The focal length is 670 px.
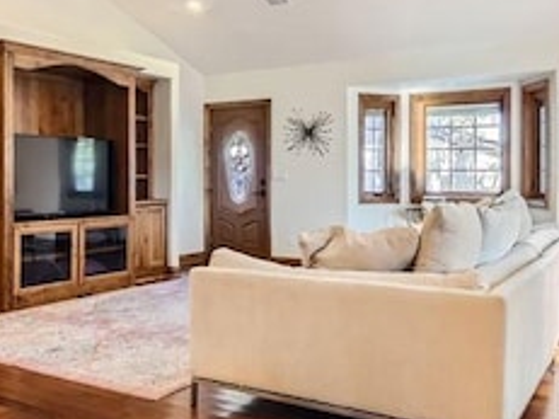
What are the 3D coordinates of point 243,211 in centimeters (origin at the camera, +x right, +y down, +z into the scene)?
(-46, 2, 851)

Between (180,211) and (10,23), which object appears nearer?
(10,23)

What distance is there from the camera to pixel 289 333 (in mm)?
3036

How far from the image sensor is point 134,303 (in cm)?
596

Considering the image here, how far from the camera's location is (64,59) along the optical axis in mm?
6070

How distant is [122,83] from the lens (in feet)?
22.2

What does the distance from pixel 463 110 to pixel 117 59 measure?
380 cm

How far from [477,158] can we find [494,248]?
13.7 ft

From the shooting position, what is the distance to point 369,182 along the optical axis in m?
7.85

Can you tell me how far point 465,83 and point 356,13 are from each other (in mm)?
1454

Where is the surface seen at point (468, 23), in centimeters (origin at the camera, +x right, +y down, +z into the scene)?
(183, -181, 635)

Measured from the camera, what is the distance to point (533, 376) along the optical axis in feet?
10.4

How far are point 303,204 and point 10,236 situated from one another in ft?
11.4

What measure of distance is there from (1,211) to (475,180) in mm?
4853

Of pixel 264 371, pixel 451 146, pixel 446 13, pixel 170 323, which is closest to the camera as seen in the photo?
pixel 264 371

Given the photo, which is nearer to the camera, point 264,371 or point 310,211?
point 264,371

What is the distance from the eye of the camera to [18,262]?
18.9ft

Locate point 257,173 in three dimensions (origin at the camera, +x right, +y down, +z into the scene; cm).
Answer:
(-27, -47, 836)

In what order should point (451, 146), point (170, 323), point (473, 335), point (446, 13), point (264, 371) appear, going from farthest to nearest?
point (451, 146), point (446, 13), point (170, 323), point (264, 371), point (473, 335)

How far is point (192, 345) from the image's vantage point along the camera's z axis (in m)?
3.32

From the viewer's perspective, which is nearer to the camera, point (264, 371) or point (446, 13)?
point (264, 371)

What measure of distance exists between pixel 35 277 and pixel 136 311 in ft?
3.41

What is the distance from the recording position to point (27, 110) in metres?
6.68
